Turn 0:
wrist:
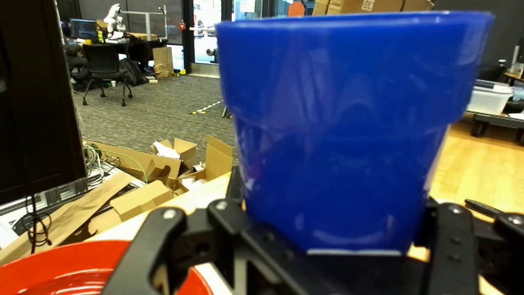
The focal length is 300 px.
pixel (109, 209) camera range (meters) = 1.887
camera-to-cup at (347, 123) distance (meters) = 0.077
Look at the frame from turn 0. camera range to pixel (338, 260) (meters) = 0.092
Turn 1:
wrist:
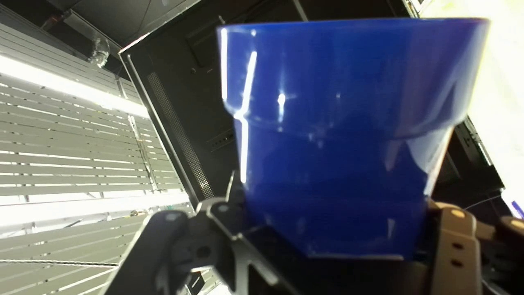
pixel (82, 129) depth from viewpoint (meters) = 3.180
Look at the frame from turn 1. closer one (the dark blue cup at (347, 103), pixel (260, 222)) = dark blue cup at (347, 103)
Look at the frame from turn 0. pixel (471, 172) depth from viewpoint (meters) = 0.624
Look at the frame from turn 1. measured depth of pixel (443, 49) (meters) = 0.075
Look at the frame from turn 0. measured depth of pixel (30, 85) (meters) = 0.711
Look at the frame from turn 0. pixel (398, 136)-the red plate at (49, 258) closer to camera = pixel (398, 136)
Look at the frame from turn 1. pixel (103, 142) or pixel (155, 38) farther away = pixel (103, 142)
